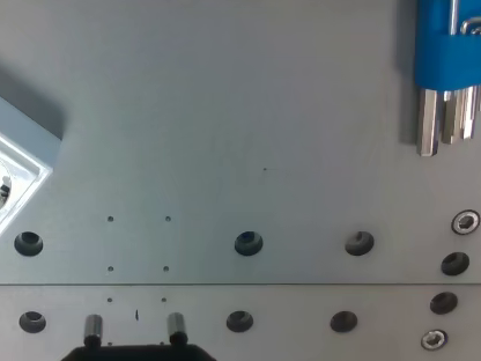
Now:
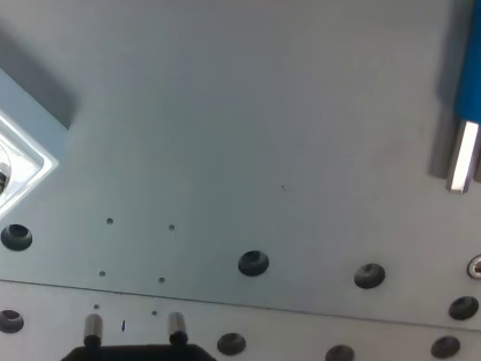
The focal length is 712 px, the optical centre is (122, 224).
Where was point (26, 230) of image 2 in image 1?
[36, 237]
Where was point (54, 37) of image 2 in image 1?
[39, 59]
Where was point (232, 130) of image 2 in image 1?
[211, 123]
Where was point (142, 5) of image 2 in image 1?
[113, 21]
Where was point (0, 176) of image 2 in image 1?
[3, 188]
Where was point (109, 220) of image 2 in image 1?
[109, 218]
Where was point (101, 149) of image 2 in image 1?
[93, 155]
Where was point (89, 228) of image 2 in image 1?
[93, 228]
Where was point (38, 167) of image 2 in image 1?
[35, 176]
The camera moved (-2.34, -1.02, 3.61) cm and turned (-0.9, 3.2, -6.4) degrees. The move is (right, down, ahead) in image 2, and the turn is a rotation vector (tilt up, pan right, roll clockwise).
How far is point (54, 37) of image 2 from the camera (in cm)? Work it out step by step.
Same point in image 1: (39, 59)
Lens distortion: small
Corrected for the turn = (39, 59) rotated by (0.9, -3.2, 6.4) degrees = (18, 35)
Shift in x = 18 - 54 = -36 px
Pixels from centre = 18 - 122 = -104 px
Depth = (focal length * move right - pixels from centre * move ahead) / shift = (712 * (-2.34) - (-104) * 3.61) / (-36) = (-1666.08 - (-375.44)) / (-36) = -1290.64 / (-36) = 35.9 cm
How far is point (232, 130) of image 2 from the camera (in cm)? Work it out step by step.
Same point in image 1: (211, 123)
Lens distortion: small
Corrected for the turn = (211, 123) rotated by (0.9, -3.2, 6.4) degrees = (182, 121)
Shift in x = 182 - 232 = -50 px
Pixels from centre = 182 - 122 = 60 px
Depth = (focal length * move right - pixels from centre * move ahead) / shift = (712 * (-2.34) - 60 * 3.61) / (-50) = (-1666.08 - 216.6) / (-50) = -1882.68 / (-50) = 37.7 cm
